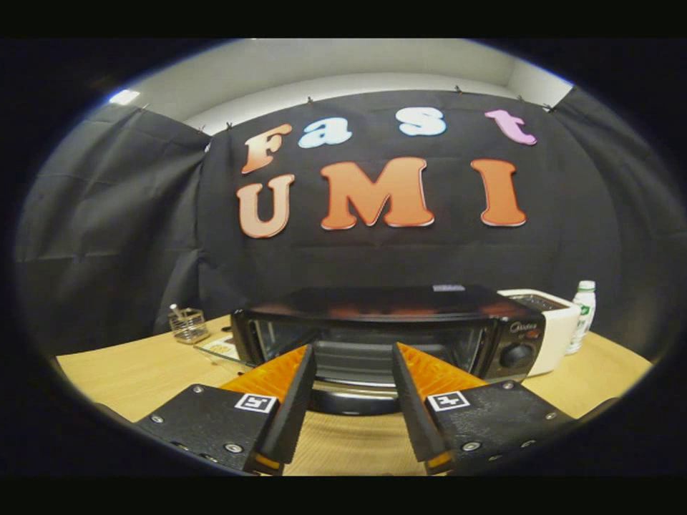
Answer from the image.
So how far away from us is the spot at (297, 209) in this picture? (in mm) about 841 millimetres
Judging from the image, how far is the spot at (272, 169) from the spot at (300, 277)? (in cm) about 54 centimetres
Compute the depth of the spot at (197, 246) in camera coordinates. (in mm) about 1012 millimetres
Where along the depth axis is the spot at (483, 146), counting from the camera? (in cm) about 63 centimetres
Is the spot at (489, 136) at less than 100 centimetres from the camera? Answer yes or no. yes
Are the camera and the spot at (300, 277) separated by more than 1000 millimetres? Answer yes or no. no
